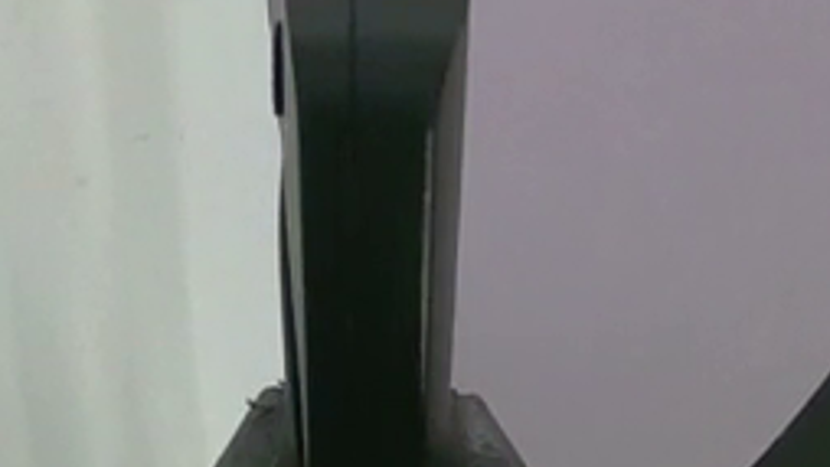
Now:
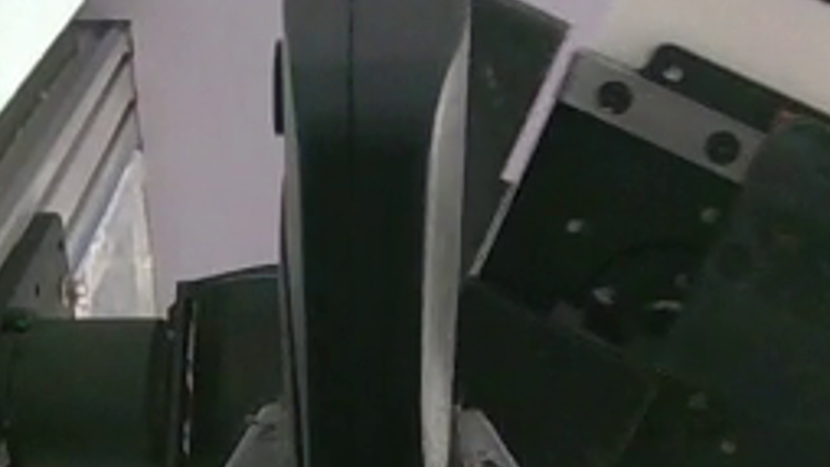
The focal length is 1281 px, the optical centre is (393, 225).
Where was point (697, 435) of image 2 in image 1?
out of view
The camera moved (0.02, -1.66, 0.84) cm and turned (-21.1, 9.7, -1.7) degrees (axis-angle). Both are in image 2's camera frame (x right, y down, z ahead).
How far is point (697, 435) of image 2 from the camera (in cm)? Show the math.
Match in image 1: out of view, so can't triangulate
Depth ≈ 22.3 cm
